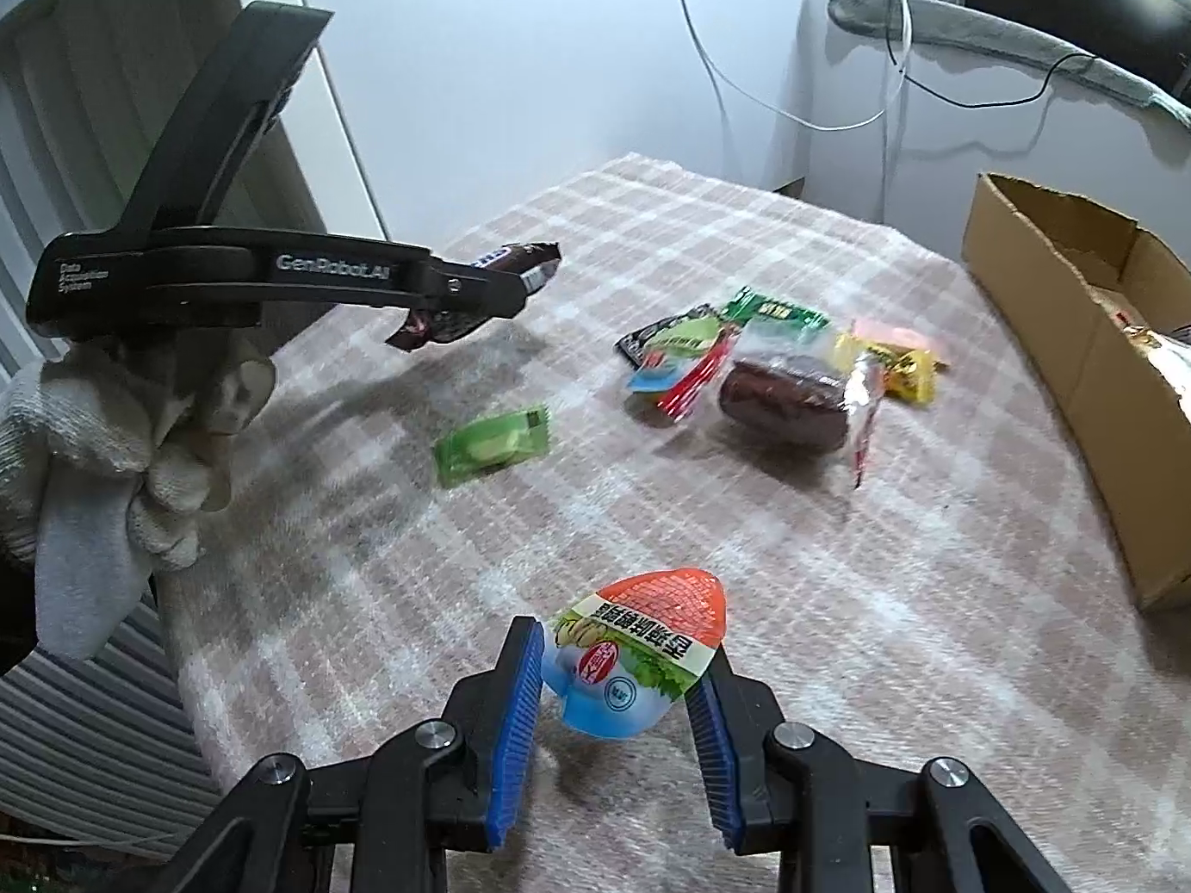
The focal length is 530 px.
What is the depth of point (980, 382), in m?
0.195
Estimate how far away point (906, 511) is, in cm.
16.4
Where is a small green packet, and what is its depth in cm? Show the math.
Pixel: (494, 444)
Edges: (435, 464), (548, 423)
Size in pixels = sqrt((548 - 435)^2 + (464 - 423)^2) = 120 px
Physical size ≈ 4.8 cm
Depth = focal length * physical size / size in pixels = 530 * 4.8 / 120 = 21.2 cm
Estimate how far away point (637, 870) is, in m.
0.110
